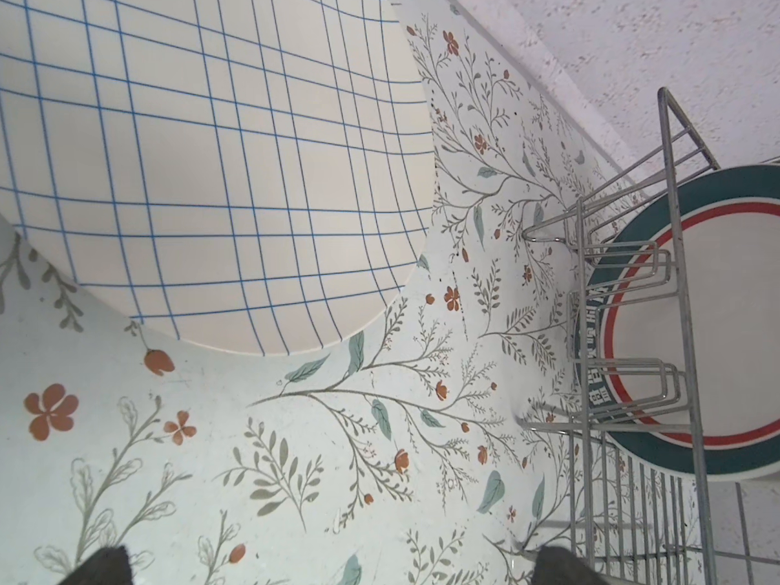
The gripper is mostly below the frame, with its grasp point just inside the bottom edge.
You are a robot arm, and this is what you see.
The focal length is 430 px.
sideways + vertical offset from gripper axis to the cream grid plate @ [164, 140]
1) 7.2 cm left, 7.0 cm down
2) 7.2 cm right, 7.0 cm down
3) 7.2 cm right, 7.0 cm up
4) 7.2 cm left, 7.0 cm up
4
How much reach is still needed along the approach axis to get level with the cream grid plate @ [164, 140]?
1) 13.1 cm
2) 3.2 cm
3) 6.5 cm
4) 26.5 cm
1
